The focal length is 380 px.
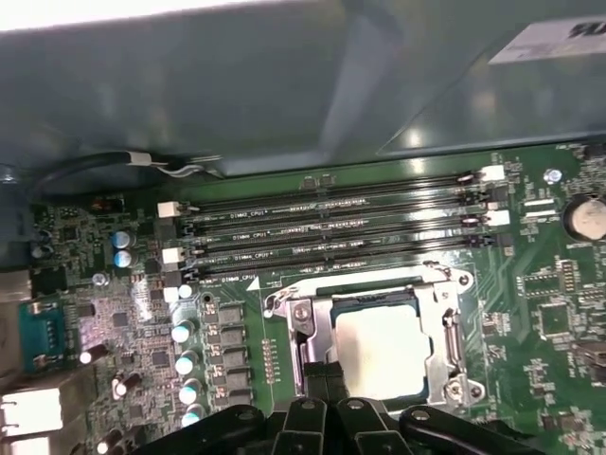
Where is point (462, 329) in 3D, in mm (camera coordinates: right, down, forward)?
(80, 49, 186)

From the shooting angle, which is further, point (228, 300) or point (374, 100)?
point (228, 300)

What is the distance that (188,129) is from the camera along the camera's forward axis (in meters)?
0.12

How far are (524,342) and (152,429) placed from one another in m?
0.19

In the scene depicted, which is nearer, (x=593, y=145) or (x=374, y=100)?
(x=374, y=100)

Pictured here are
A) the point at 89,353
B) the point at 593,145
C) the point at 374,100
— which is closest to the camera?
the point at 374,100

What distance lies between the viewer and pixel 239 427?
104 mm

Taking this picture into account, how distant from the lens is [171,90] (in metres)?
0.09

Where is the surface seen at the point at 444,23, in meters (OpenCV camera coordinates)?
(0.026, -0.037, 0.067)

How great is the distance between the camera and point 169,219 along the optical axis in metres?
0.17

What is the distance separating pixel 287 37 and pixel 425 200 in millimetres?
134

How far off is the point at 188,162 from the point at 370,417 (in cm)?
11.8

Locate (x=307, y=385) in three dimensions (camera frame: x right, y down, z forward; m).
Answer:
(0.002, 0.056, 0.136)

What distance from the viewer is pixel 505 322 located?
18.7cm

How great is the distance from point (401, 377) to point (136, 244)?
0.466ft

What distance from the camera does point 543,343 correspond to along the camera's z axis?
187 millimetres

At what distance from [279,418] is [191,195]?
113mm

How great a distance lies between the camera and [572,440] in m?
0.19

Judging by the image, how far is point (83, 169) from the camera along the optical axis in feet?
0.41

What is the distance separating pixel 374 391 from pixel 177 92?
0.505 feet

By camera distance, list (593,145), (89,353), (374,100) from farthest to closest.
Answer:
(593,145) → (89,353) → (374,100)

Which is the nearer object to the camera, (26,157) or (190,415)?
(26,157)

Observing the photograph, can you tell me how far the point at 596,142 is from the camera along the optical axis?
7.41 inches
